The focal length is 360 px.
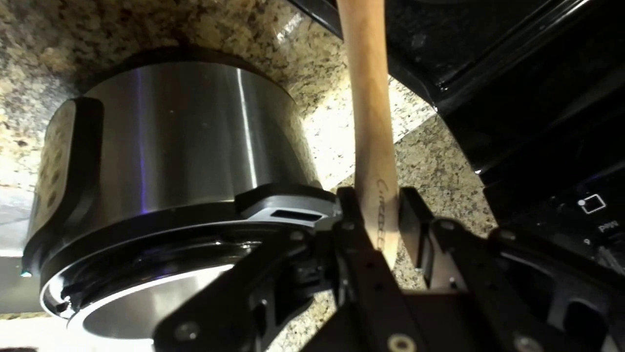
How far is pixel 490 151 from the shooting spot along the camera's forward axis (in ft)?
1.171

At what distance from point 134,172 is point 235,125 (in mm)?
78

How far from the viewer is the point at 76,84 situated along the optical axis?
0.332m

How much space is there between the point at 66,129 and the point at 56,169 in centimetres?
3.3

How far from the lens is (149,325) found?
345 millimetres

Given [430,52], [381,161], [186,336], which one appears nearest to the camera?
[186,336]

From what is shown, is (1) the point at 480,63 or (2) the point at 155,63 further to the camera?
(1) the point at 480,63

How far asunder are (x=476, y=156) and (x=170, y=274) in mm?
303

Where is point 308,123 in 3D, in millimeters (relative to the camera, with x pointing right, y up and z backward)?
(-8, 69, -464)

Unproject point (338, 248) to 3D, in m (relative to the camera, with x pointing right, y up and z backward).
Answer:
(0.007, -0.022, -0.112)

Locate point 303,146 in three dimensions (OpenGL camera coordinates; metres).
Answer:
(-0.011, 0.028, -0.337)

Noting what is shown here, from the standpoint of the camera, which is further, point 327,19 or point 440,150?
point 440,150

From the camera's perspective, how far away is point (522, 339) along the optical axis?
7.1cm

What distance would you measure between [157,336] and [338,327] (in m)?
0.040

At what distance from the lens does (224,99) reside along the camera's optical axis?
0.933ft

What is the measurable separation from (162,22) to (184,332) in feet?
0.968

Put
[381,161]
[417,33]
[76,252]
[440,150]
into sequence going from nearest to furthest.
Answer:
[381,161] → [76,252] → [417,33] → [440,150]

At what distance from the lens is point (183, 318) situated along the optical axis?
85mm

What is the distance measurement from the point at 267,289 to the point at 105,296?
174mm

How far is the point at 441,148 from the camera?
49.9 centimetres

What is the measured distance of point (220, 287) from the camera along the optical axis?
3.75 inches

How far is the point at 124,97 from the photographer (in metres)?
0.272
